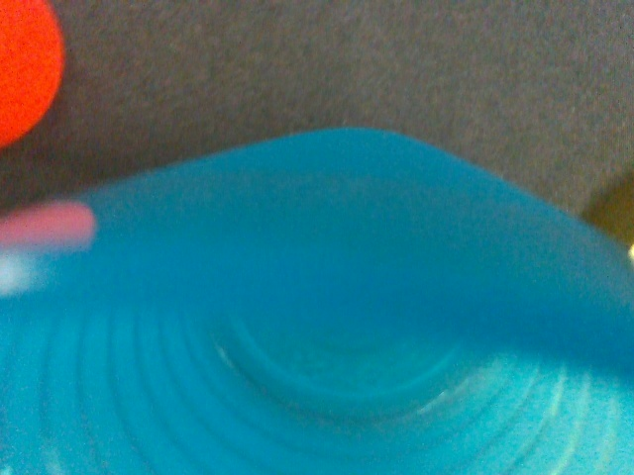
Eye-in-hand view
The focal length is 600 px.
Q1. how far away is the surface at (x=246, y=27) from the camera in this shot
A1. Its depth is about 7.0 in.

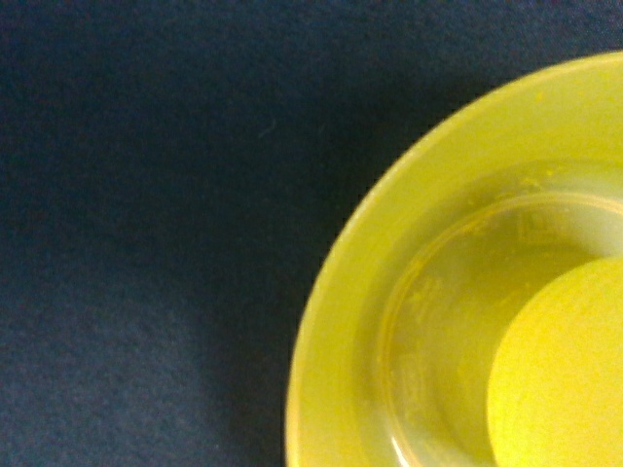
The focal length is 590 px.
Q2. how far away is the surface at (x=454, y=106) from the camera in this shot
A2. Its depth is about 5.5 in.

